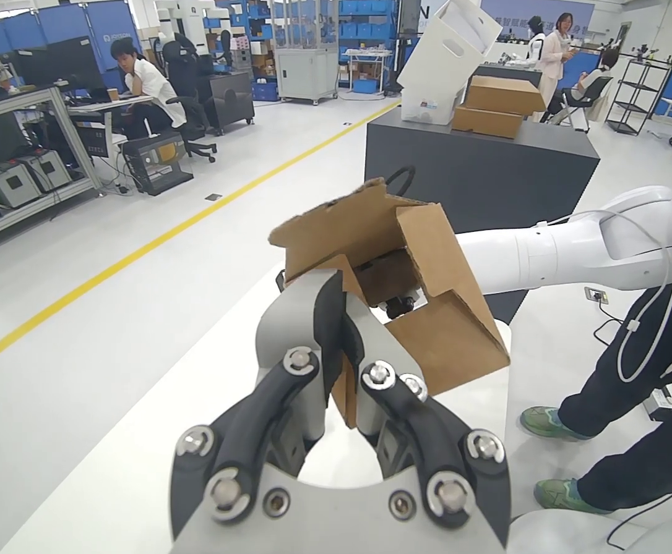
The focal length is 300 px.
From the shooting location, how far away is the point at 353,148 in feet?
12.11

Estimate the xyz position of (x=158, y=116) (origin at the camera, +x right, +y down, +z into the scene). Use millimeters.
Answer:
(-1669, -1512, 2804)

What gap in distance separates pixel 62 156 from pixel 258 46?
577.2 centimetres

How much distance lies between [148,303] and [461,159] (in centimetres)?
170.6

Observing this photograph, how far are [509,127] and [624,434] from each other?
127.9 centimetres

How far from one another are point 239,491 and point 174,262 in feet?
7.05

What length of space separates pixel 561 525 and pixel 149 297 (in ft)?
6.53

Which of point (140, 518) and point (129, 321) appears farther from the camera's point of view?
point (129, 321)

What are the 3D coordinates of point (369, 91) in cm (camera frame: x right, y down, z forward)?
(71.5, -400.0, 653.2)

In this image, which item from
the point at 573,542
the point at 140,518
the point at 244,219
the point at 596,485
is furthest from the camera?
the point at 244,219

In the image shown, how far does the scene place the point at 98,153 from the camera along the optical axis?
263.4 cm

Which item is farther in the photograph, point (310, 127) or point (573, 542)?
point (310, 127)

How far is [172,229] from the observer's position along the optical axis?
2.24 metres

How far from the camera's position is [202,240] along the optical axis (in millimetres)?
2142

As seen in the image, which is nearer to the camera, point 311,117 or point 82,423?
point 82,423

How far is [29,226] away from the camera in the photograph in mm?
2319

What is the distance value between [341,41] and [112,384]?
297.14 inches

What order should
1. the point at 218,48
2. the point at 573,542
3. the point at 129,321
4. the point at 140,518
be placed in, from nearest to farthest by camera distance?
the point at 140,518 < the point at 573,542 < the point at 129,321 < the point at 218,48

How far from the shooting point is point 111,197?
2.69 meters

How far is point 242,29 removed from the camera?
20.813 ft

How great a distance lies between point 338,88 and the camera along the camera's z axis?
22.022 feet

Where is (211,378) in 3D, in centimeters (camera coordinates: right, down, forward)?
(-23.3, 19.1, 54.1)

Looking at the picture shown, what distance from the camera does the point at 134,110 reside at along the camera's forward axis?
2630mm
